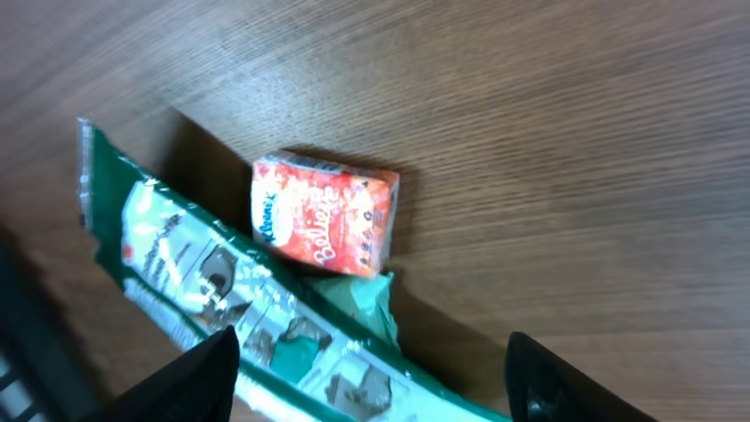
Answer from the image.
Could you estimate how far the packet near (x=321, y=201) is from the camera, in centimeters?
19.1 cm

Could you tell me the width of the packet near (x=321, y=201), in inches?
3.0 in

